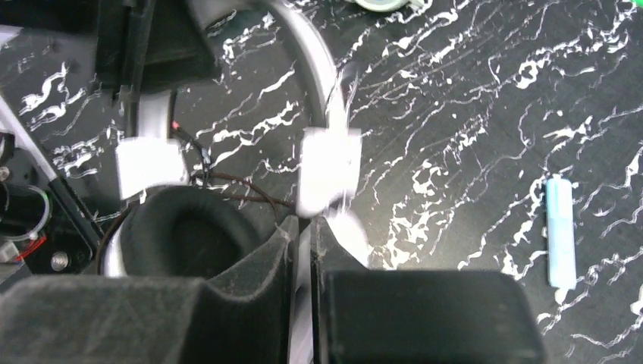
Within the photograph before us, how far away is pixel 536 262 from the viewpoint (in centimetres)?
35.3

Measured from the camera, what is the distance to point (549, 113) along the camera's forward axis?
1.302 ft

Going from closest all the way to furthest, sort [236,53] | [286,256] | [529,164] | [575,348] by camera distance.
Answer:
[286,256] → [575,348] → [529,164] → [236,53]

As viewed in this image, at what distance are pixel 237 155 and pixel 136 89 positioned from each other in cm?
24.1

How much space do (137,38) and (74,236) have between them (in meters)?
0.349

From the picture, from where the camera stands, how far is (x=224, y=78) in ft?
1.452

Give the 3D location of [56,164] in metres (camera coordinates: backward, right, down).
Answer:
(-0.427, -0.349, -0.027)

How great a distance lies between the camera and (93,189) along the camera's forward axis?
0.414m

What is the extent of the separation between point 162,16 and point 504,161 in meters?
0.373

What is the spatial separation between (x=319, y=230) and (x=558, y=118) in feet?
1.341

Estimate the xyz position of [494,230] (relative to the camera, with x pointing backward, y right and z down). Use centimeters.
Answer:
(-36.5, 19.2, 5.1)

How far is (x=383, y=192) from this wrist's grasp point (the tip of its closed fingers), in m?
0.250

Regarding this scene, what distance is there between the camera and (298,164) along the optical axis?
1.321 feet

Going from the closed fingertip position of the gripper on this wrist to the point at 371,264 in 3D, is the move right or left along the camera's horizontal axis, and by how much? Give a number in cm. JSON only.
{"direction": "right", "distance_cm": 6.2}

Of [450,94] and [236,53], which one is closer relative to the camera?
[450,94]

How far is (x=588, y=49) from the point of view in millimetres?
416

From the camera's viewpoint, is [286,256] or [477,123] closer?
[286,256]

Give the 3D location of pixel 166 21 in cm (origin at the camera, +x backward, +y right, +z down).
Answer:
(-17.3, -8.2, -8.7)

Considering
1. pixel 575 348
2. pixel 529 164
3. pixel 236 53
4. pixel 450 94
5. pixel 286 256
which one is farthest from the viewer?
pixel 236 53

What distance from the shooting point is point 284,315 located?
94 mm

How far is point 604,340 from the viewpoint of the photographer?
329 mm

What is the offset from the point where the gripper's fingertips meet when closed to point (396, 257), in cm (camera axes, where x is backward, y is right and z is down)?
(-21.6, 9.0, 6.2)

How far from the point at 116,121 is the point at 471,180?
0.460 meters

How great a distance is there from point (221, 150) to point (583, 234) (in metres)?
0.430

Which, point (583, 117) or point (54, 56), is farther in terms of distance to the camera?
point (54, 56)

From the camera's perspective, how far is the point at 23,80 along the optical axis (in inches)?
18.36

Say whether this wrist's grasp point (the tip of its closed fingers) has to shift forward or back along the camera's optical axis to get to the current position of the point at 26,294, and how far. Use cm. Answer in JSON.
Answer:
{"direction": "back", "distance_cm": 11.7}
